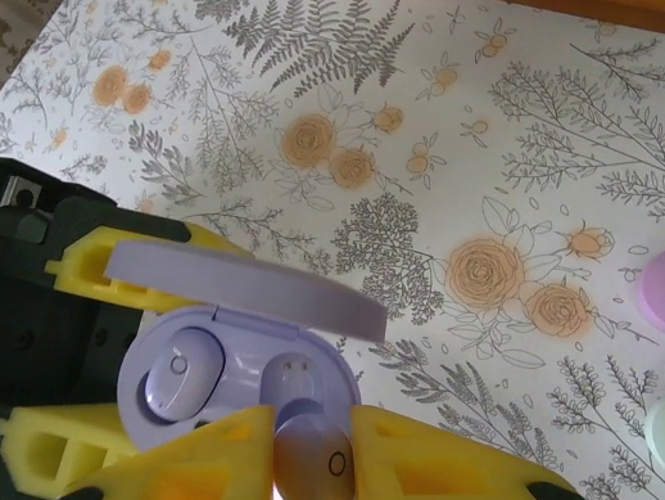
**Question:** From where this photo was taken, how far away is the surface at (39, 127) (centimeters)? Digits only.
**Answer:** 45.9

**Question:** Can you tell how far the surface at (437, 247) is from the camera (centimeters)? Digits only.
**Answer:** 29.5

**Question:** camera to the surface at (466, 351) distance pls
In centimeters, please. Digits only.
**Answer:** 27.5

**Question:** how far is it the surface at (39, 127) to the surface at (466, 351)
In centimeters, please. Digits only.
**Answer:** 43.2

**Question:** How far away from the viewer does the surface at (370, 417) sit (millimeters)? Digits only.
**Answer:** 84

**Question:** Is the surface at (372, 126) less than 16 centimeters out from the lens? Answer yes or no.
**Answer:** No.

